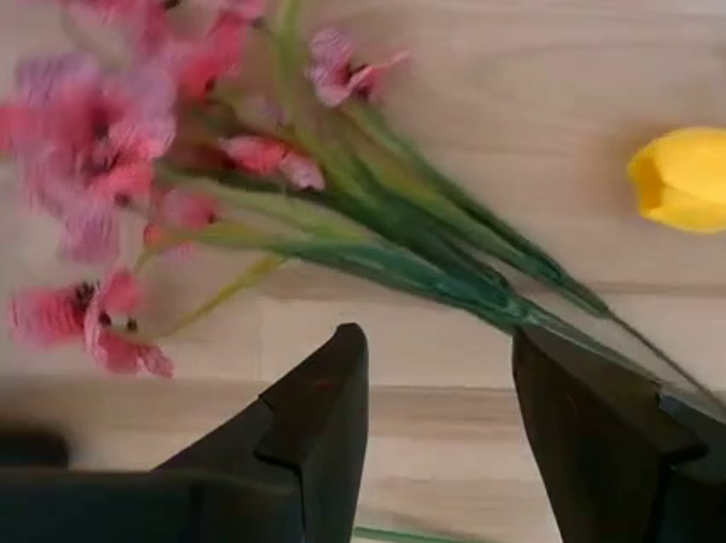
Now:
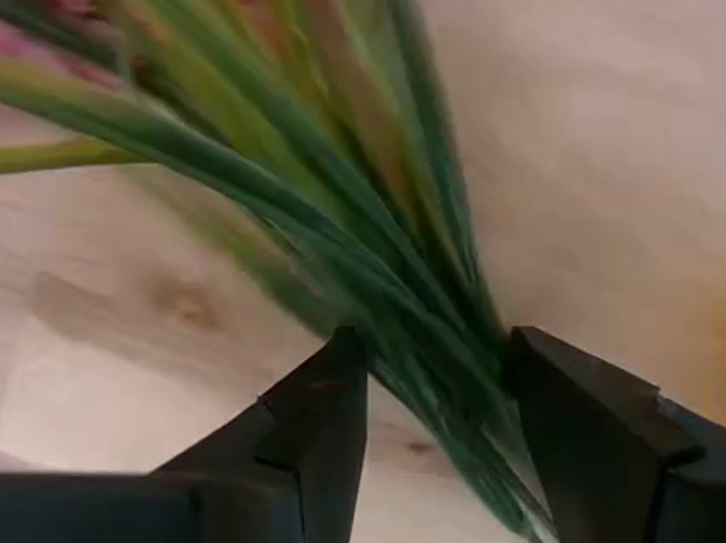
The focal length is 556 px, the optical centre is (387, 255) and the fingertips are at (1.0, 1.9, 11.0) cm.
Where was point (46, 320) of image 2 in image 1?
[273, 295]
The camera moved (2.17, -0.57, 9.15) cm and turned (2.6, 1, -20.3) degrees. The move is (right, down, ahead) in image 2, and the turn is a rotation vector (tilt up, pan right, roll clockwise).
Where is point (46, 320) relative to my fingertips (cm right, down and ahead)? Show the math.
In image 1: (273, 295)
Lens distortion: small
With the camera's turn undone = (273, 295) rotated by (-2.6, -1, 20.3) degrees = (251, 276)
Disparity in x = 251 − 46 = 205 px
Pixels from centre = 251 − 387 = -136 px
Depth = (focal length × move right − pixels from centre × move ahead) / disparity = (556 × 2.17 − (-136) × 9.15) / 205 = (1206.52 − (-1244.4)) / 205 = 2450.92 / 205 = 12.0 cm
Right of the camera = (x − centre x) × depth / focal length = (46 − 387) × 12.0 / 556 = -7.4 cm
Down from the camera = (y − centre y) × depth / focal length = (320 − 255) × 12.0 / 556 = 1.4 cm
Offset = (right, down, depth) − fingertips = (-7.4, 1.4, 12.0) − (1.0, 1.9, 11.0) = (-8.4, -0.5, 1.0) cm
Between the fingers? no
